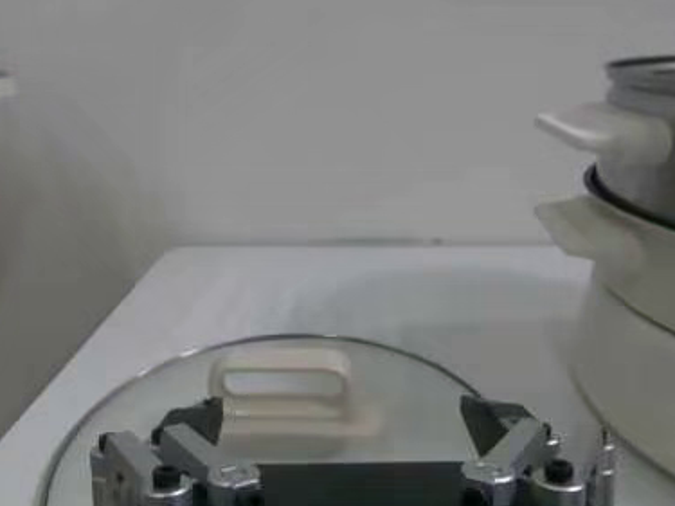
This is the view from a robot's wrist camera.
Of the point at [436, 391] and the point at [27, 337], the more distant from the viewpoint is the point at [27, 337].
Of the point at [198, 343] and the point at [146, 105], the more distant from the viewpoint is the point at [146, 105].
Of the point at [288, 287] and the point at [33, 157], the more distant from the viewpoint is the point at [33, 157].
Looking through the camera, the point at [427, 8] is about 62.8 centimeters away.
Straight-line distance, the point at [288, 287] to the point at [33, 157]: 36.6 centimeters.
